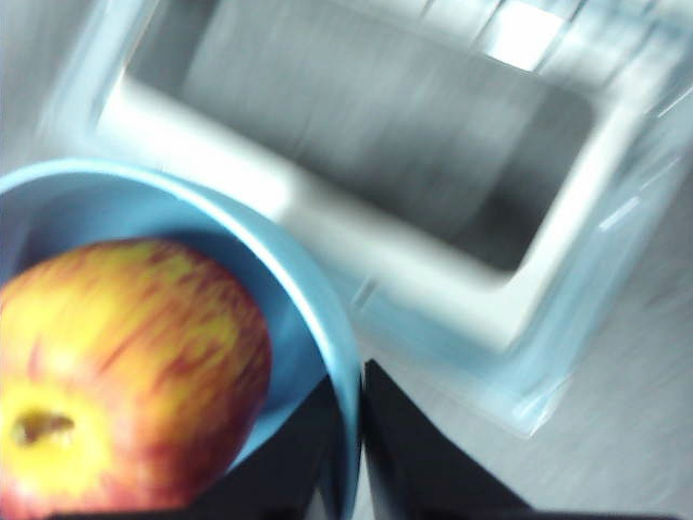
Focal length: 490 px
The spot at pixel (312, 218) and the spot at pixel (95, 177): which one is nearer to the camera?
the spot at pixel (95, 177)
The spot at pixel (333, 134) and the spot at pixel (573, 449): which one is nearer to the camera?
the spot at pixel (573, 449)
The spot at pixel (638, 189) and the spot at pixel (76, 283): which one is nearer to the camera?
the spot at pixel (76, 283)
